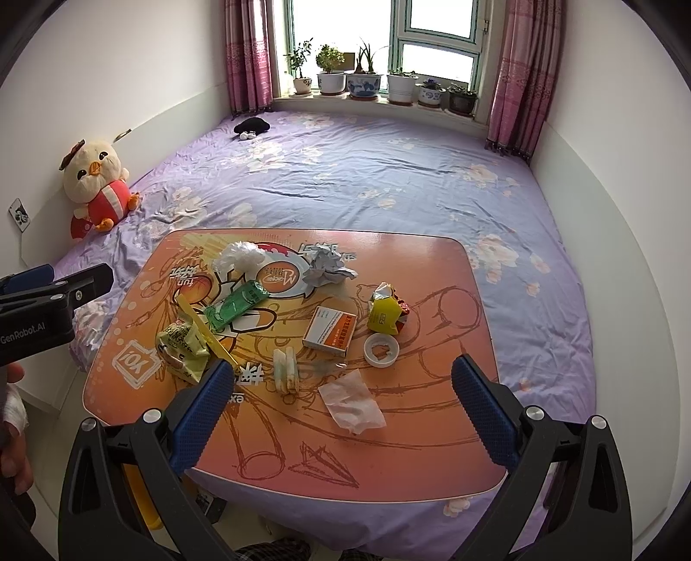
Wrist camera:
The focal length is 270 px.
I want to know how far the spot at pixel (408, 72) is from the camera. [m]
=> The depth is 1.270 m.
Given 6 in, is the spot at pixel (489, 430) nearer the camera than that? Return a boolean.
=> true
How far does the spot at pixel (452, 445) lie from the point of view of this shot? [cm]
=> About 22.1 cm.
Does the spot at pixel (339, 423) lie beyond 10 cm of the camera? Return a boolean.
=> true
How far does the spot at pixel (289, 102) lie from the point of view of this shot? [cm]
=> It's roughly 158.0 cm from the lens.
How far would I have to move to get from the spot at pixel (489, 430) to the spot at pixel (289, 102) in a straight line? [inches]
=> It comes to 82.5 in.
